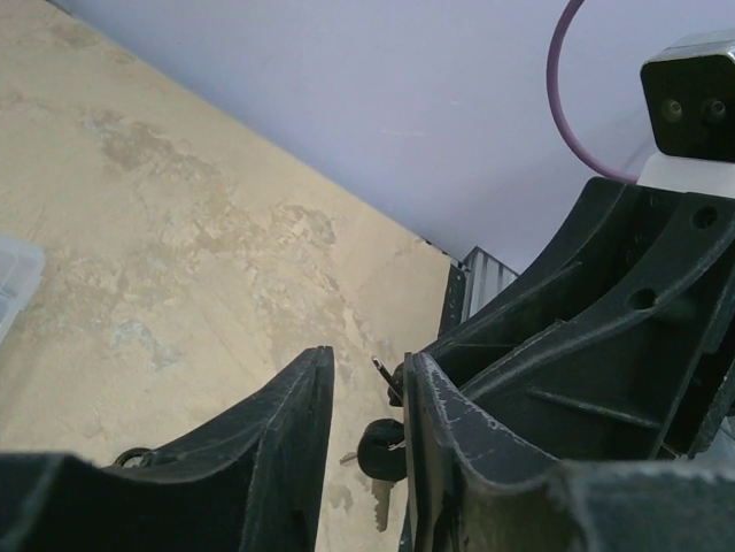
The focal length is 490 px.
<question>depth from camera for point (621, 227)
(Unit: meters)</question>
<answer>~0.186 m</answer>
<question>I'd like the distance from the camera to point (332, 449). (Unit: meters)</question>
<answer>~0.440 m</answer>
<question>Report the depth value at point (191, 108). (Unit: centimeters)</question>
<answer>~63.5 cm</answer>
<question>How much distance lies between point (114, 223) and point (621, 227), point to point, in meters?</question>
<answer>~0.443 m</answer>
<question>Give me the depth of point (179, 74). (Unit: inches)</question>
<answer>~27.6 in</answer>
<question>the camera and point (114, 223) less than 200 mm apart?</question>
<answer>No</answer>
